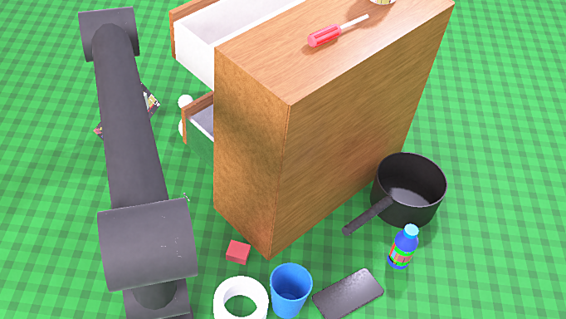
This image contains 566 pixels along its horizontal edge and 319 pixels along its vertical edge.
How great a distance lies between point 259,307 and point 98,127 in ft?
1.952

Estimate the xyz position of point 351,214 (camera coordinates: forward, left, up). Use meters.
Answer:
(1.468, -0.169, -0.136)

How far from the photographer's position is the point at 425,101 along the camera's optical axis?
176.0 cm

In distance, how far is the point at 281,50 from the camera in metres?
1.076

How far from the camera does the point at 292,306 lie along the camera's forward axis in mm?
1207

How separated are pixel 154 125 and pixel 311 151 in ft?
2.005

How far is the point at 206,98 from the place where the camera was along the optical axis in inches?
52.83

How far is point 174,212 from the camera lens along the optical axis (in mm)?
752

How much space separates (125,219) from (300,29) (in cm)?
55.2

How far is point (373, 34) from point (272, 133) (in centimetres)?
27.6

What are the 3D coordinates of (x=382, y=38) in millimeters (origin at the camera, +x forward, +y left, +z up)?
(1123, -187, 228)

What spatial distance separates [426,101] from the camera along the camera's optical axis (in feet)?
5.778

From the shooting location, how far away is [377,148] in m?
1.417

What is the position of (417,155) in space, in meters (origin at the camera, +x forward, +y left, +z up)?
(1.492, -0.334, 0.009)

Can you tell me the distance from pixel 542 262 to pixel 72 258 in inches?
43.13

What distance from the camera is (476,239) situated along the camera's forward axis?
57.26 inches

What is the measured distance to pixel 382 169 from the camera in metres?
1.503
